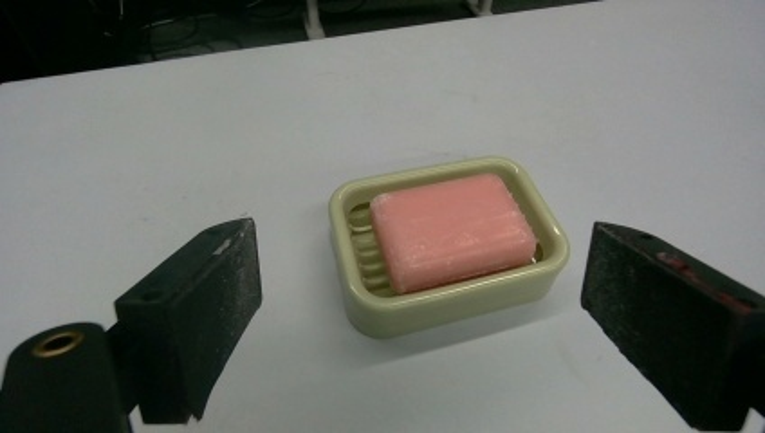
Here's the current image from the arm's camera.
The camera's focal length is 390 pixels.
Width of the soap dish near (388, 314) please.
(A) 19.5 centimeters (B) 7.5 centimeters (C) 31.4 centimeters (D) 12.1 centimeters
(D)

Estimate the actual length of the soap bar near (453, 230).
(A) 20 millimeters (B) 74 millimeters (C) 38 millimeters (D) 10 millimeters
(B)

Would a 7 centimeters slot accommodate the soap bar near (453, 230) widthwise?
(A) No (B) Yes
(B)

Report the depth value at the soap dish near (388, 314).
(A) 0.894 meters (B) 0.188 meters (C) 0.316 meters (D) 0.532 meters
(B)

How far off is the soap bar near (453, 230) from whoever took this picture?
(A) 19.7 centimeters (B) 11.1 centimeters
(A)

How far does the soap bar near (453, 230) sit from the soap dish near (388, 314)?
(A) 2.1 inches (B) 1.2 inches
(A)

